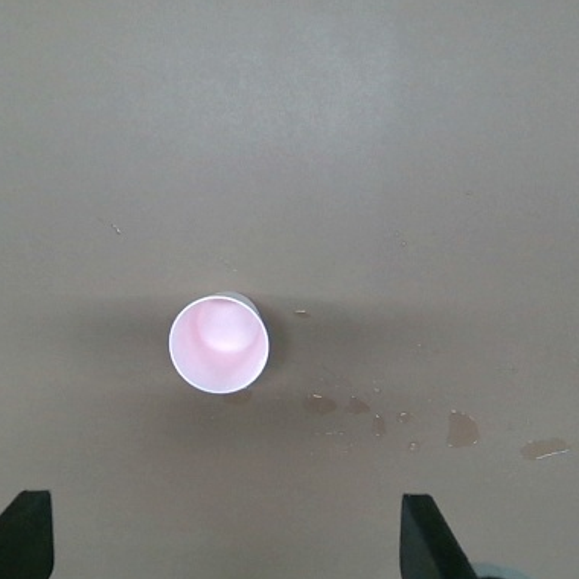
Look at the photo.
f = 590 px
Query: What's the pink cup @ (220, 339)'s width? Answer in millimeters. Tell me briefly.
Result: The physical width of the pink cup @ (220, 339) comes out to 85 mm.
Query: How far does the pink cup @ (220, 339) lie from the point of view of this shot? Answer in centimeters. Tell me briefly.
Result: The pink cup @ (220, 339) sits 52.4 cm from the camera.
